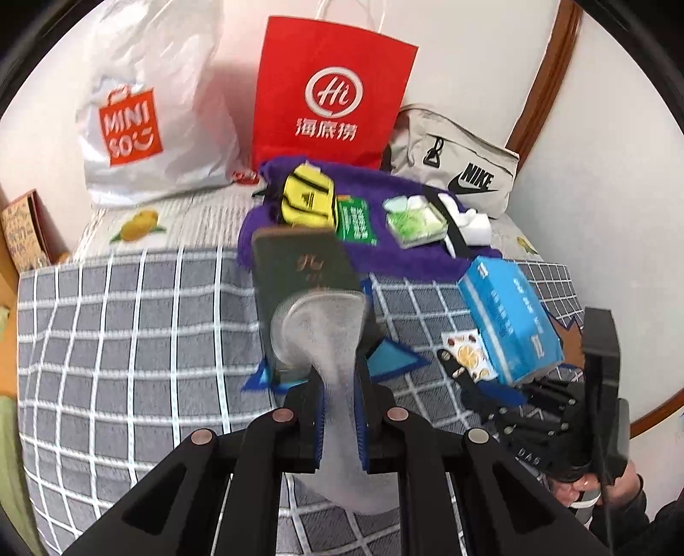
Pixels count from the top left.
The camera is separated from the dark green tin box seen at x=299, y=264 by 20.3 cm.
The dark green tin box seen at x=299, y=264 lies at a distance from the red bag seen at x=328, y=89 of about 29.6 cm.
In camera coordinates, the red bag seen at x=328, y=89 has a depth of 29.8 cm.
From the viewpoint, point x=171, y=189 is farther than point x=449, y=452 by approximately 22.9 cm.
As the crow flies, point x=364, y=86 to point x=257, y=243 is 30.7 cm.
Point x=449, y=452 and point x=214, y=308 sit about 21.6 cm from each other.
The camera is separated from point x=523, y=181 by 60.3 cm.
The camera's distance to point x=257, y=243 comes out to 21.0 cm.
